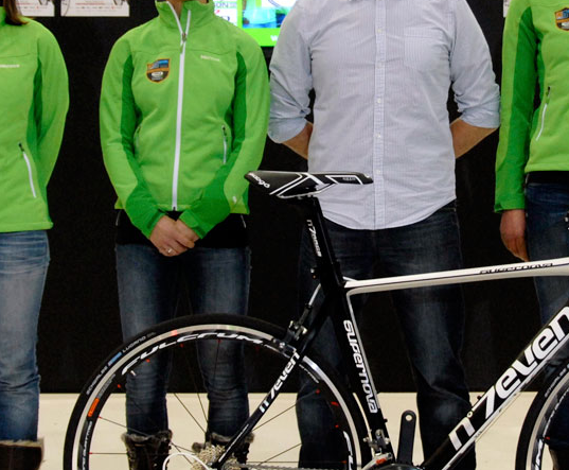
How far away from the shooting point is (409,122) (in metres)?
2.70

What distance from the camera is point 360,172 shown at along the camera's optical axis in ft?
8.82

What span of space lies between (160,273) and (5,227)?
42cm

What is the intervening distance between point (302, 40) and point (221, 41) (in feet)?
0.76

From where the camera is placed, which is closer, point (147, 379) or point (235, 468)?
point (235, 468)

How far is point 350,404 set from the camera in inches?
91.4

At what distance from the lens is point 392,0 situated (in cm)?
275

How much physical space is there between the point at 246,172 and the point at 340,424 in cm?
74

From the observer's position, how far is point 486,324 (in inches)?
196

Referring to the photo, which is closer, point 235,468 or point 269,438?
point 235,468

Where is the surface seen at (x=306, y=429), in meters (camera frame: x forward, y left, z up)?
(2.67, -0.06, -0.50)

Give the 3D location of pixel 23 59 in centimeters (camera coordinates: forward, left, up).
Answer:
(281, 69, 47)

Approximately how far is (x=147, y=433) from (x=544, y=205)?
48.4 inches

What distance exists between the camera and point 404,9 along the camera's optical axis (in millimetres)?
2746

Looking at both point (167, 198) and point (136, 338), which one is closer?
point (136, 338)

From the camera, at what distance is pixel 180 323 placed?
234cm

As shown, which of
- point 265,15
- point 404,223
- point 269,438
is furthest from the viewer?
point 265,15

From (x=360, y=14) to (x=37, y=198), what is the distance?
99 cm

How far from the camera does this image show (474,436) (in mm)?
2317

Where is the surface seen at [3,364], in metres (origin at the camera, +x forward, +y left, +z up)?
(2.78, 0.73, -0.34)

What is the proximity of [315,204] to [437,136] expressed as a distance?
0.56m

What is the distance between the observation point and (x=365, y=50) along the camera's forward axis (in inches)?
107

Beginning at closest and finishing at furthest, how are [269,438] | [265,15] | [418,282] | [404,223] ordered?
[418,282], [404,223], [269,438], [265,15]
